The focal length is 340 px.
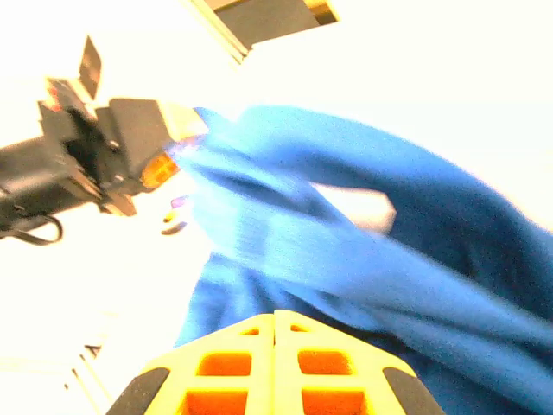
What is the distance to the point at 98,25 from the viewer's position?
2.013ft

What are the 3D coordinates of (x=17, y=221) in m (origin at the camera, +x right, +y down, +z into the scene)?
(-0.170, 0.011, 0.223)

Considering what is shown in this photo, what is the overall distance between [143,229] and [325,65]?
19.57 inches

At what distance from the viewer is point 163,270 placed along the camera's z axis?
2.045 ft

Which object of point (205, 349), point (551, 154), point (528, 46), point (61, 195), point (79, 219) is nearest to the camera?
point (205, 349)

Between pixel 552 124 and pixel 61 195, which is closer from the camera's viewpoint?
pixel 61 195

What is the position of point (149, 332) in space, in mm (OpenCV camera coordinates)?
(-213, 215, 574)

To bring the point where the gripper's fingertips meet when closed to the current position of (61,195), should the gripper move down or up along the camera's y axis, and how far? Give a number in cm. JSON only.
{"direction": "up", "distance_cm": 4.0}

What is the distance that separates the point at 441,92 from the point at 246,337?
17.36 inches

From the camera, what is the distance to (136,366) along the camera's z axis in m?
0.56

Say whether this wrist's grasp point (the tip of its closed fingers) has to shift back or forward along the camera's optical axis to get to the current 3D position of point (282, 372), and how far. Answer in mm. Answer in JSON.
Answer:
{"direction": "back", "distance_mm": 31}

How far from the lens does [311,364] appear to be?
73 millimetres

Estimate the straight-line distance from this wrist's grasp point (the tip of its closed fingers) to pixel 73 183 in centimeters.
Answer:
17.4

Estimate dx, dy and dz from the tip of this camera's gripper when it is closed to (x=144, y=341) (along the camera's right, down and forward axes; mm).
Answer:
(-220, 196, 479)

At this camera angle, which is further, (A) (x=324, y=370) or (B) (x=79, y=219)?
(B) (x=79, y=219)

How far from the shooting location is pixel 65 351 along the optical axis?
26.06 inches

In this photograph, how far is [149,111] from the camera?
0.768ft

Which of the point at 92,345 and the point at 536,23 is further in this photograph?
the point at 92,345

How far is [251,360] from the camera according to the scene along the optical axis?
70mm

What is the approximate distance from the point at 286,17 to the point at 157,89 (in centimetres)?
196.7

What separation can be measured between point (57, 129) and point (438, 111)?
1.305 ft

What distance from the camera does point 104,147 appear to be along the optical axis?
0.23 metres

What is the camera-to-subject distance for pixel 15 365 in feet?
2.00

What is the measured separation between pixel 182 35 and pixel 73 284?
0.55 metres

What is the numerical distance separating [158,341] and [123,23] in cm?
58.2

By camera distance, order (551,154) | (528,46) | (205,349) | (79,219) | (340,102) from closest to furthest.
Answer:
(205,349), (551,154), (528,46), (340,102), (79,219)

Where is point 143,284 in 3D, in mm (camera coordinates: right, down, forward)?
(-250, 151, 645)
